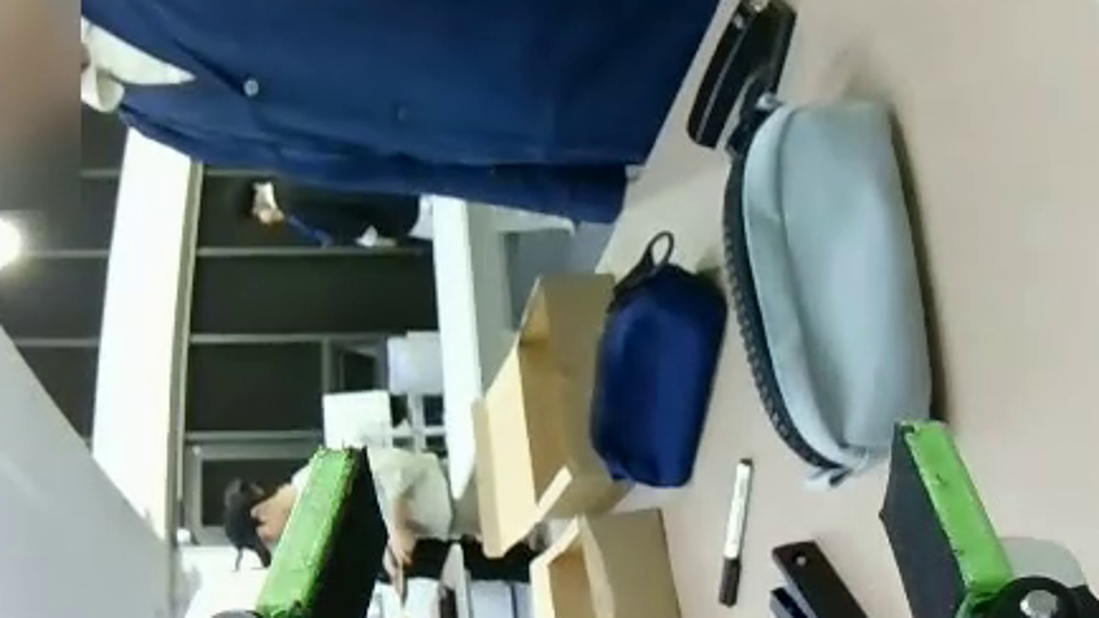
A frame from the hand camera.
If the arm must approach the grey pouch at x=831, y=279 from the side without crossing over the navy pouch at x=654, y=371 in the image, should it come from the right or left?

right

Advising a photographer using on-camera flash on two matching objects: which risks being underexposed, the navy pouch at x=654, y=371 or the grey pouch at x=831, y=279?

the navy pouch

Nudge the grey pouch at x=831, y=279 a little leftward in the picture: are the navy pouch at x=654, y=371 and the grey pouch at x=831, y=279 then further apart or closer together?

closer together

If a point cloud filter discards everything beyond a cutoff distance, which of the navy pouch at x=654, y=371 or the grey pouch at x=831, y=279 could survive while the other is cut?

the grey pouch

